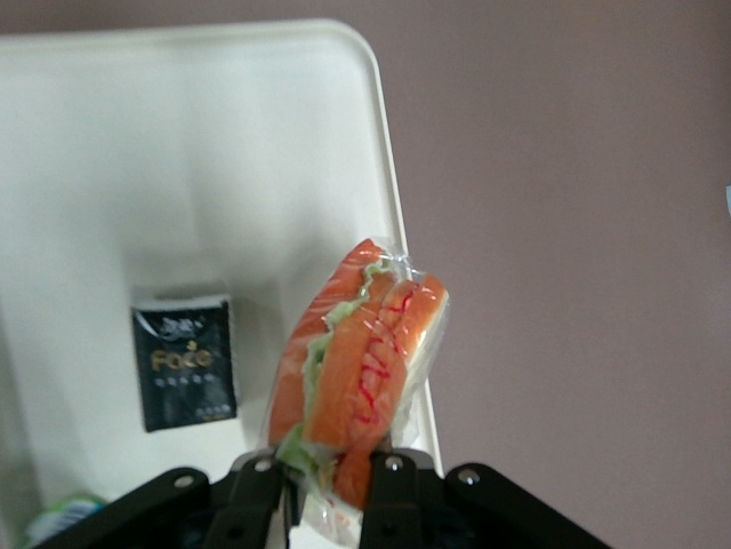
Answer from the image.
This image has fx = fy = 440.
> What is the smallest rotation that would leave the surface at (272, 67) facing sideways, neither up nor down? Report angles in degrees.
~89 deg.
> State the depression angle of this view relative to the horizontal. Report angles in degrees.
~78 deg.
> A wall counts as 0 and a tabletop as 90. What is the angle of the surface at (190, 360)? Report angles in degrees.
~88 deg.
